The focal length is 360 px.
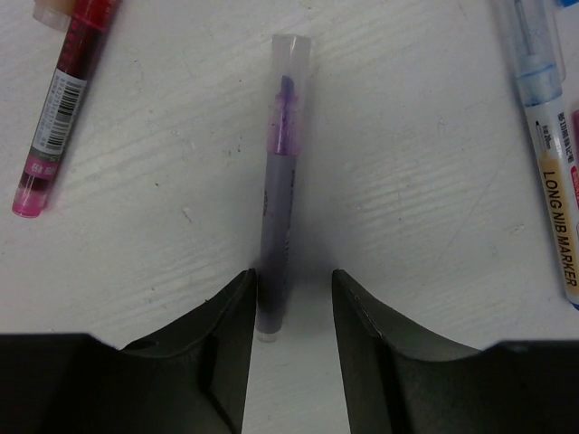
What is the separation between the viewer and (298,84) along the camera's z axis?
0.412 ft

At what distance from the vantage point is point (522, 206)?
0.140 m

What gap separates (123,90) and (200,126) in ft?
0.097

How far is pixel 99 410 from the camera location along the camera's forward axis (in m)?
0.035

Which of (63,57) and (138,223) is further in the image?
(138,223)

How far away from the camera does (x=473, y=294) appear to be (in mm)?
154

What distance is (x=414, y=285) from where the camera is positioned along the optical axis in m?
0.152

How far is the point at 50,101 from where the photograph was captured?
0.121 m

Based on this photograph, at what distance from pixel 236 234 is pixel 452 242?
8.9 cm

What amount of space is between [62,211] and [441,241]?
15.4 cm

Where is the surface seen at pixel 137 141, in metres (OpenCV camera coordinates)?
(-0.060, -0.030, 0.133)

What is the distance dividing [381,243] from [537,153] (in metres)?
0.066

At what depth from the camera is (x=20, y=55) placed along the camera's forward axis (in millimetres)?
123

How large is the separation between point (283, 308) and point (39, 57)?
13.2 centimetres

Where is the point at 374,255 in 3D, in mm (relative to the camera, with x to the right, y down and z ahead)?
(32, 14, 147)

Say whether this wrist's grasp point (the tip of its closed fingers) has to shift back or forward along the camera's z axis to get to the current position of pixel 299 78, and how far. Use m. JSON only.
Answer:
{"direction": "back", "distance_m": 0.024}

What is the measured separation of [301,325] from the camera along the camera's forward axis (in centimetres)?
15.9

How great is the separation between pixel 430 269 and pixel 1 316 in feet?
0.626

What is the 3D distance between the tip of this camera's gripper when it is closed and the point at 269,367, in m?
0.054

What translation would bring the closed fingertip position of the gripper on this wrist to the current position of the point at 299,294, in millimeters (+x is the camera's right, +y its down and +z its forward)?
(3, 13, 4)

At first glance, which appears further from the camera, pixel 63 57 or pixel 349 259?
pixel 349 259

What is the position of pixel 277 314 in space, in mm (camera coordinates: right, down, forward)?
(-8, 40, 154)

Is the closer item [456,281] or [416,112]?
[416,112]

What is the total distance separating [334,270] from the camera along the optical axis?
0.478 feet

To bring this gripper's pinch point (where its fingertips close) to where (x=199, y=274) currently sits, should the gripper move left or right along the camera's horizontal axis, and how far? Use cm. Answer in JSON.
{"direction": "left", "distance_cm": 4.0}
